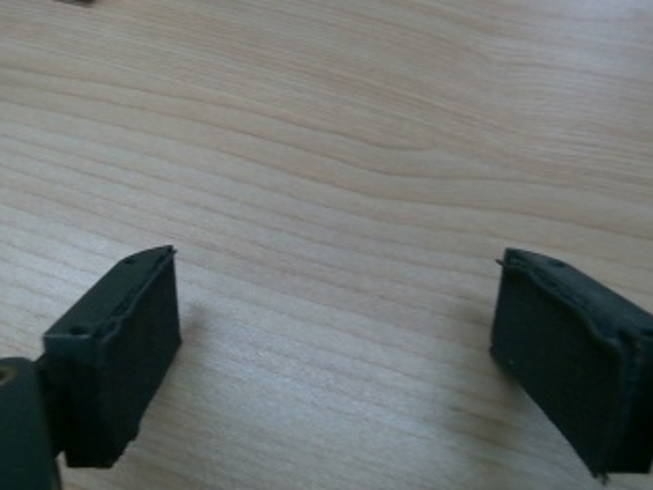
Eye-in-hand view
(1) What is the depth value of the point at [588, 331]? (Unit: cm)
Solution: 6.6 cm.
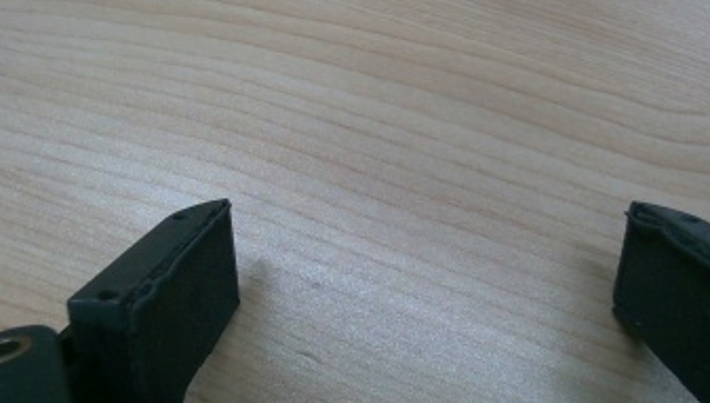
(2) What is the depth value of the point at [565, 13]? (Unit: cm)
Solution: 13.5 cm.
